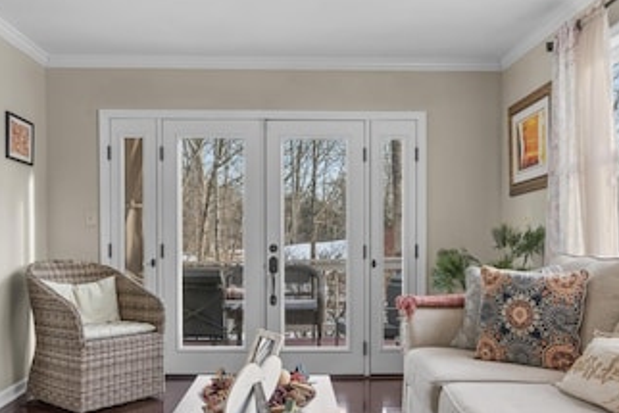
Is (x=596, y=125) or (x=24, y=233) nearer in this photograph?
(x=596, y=125)

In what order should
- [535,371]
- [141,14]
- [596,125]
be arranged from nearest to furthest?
[535,371], [596,125], [141,14]

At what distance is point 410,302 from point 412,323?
11 cm

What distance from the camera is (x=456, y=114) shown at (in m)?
5.21

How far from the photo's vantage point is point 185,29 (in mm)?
4458

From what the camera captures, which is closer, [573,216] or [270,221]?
[573,216]

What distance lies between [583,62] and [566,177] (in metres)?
0.64

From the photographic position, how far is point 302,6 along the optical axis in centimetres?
404

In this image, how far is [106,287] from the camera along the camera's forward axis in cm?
455

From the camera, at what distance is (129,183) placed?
16.6ft

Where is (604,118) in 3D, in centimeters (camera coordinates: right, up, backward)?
(151, 45, -348)

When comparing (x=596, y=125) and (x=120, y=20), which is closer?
(x=596, y=125)

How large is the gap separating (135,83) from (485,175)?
9.14 ft

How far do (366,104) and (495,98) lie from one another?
1.01 metres

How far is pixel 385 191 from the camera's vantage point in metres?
5.15

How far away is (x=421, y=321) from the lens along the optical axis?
10.8 feet

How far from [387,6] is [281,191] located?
1635 millimetres

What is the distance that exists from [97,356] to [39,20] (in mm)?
2159

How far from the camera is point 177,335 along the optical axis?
5029 millimetres

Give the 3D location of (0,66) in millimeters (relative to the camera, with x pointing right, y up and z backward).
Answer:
(-1999, 899, -4330)

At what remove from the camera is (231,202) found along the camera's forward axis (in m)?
5.09

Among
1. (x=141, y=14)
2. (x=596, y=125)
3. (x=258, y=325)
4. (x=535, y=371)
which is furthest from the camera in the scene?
(x=258, y=325)

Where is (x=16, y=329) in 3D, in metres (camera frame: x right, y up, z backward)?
(-1.99, -0.84, -4.40)
